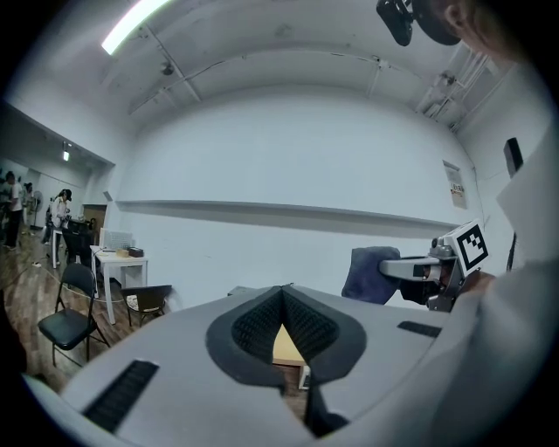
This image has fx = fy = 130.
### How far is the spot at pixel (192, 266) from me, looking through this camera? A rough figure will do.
115 cm

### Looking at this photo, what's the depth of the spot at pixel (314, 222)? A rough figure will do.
107 cm

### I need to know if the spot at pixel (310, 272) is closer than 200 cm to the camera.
Yes

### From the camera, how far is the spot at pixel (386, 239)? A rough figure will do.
96 cm

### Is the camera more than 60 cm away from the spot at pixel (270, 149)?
Yes

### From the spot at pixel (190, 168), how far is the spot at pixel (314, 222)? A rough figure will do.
130 cm

